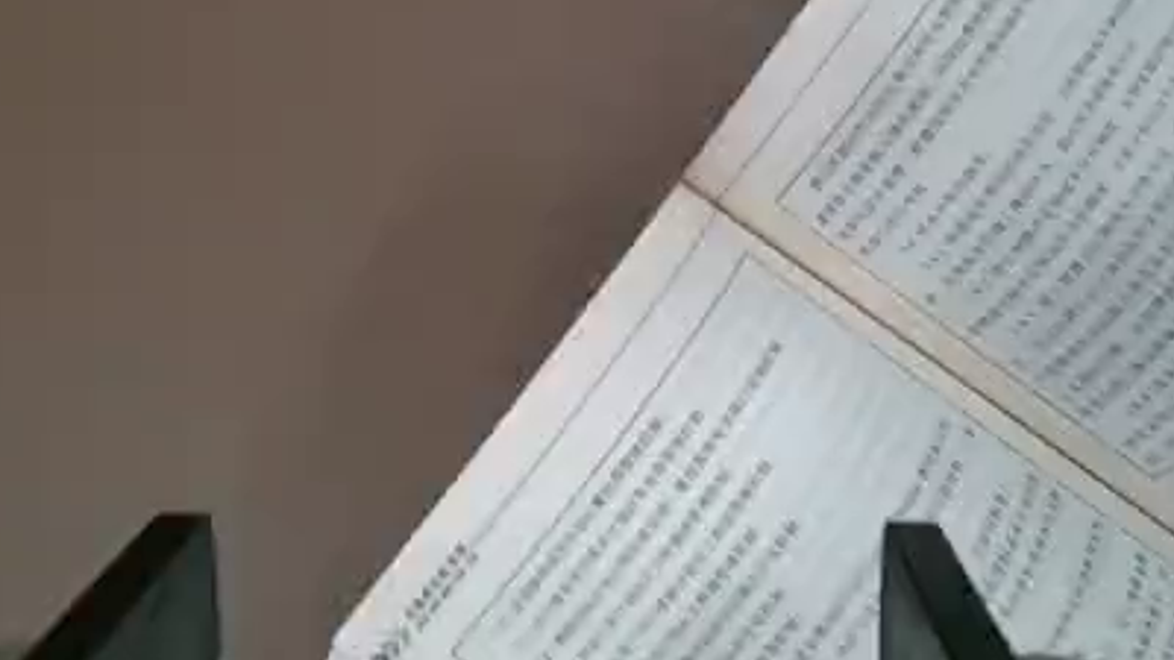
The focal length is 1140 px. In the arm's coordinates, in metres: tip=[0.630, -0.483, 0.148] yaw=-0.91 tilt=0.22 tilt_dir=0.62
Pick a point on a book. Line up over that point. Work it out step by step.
Book: pixel (1110, 242)
Spot straight below the gripper: (583, 433)
Gap right in the image ≈ 0.133 m
Gap up in the image ≈ 0.044 m
Image right, in the arm's axes = (cos(yaw), sin(yaw)) = (cos(-0.91), sin(-0.91)) = (0.614, -0.790)
Image up, in the arm's axes = (-sin(yaw), cos(yaw)) = (0.790, 0.614)
Move = gap right × image right + gap up × image up = 0.133 × (0.614, -0.790) + 0.044 × (0.790, 0.614) = (0.116, -0.078) m
Target = tip + move = (0.630, -0.483) + (0.116, -0.078) = (0.746, -0.561) m
Length of the move = √(0.116² + (-0.078)²) = 0.140 m
Lined up before moving (within 0.02 m)? 0.140 ≥ 0.02, so no
